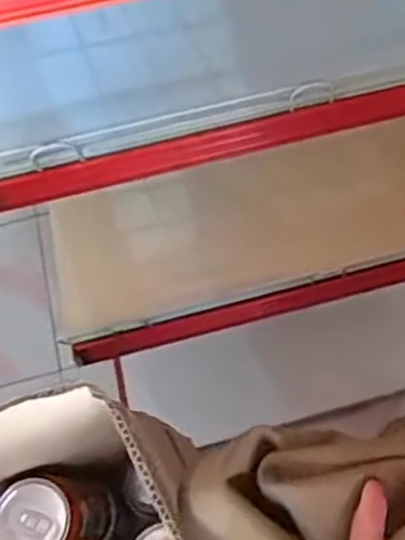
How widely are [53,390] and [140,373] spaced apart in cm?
72.4

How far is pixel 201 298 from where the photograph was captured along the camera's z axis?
894 mm

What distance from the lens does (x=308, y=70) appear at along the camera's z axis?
71.7 centimetres

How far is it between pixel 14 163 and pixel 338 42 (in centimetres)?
33.8

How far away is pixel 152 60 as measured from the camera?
0.689m

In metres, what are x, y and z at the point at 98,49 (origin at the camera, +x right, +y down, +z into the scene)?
(-0.099, -0.212, 0.686)

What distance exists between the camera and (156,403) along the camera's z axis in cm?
114.0

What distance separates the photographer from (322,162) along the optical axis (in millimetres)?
904

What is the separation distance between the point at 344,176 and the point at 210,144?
0.286 meters

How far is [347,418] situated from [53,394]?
0.833 metres

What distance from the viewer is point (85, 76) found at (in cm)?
67.8

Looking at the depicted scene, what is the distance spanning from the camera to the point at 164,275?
901mm

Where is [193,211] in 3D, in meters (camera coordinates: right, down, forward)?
(-0.010, -0.075, 0.904)

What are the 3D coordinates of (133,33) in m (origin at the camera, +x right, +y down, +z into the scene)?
(-0.067, -0.232, 0.695)

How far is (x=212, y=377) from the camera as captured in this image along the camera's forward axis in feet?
3.822

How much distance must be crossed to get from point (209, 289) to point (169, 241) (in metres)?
0.077

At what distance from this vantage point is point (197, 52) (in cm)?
69.9
